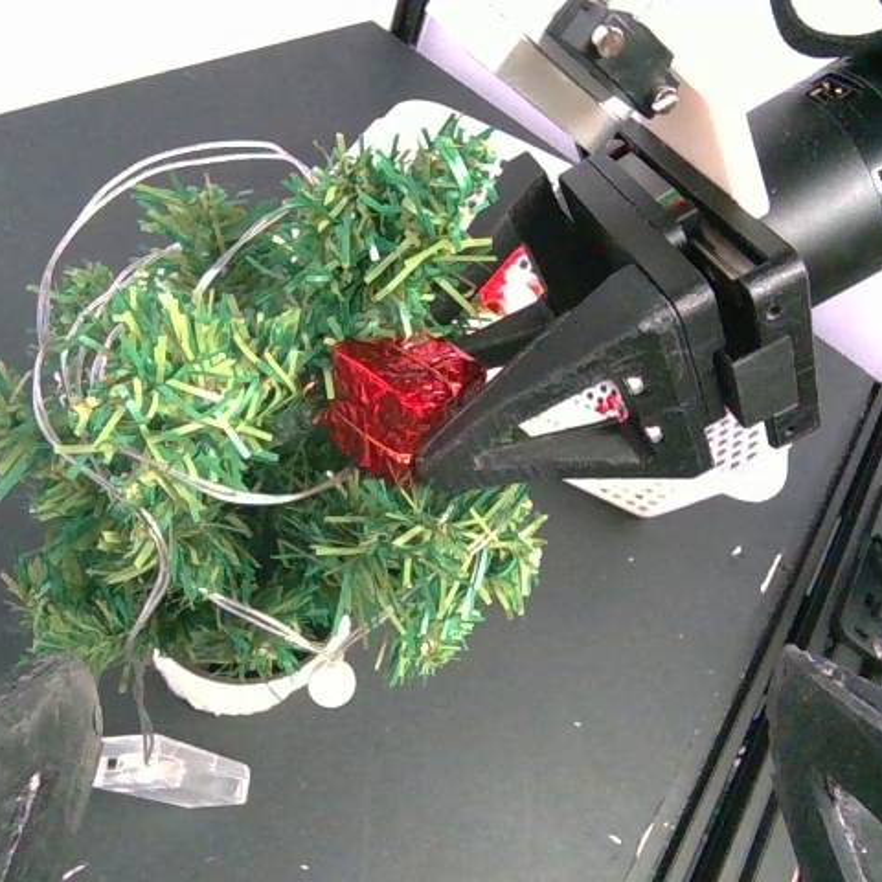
Input: Looking at the red foil gift ornament seen at (399, 386), how wide is it?
A. 1.3 in
B. 6.1 in
C. 2.9 in
D. 0.6 in
Output: A. 1.3 in
Input: Distance of the red foil gift ornament seen at (399, 386) from the lens?
A. 7.4 in
B. 3.6 in
C. 5.2 in
Output: A. 7.4 in
Input: From the camera, how far is the foliage?
A. 7.0 in
B. 3.8 in
Output: A. 7.0 in
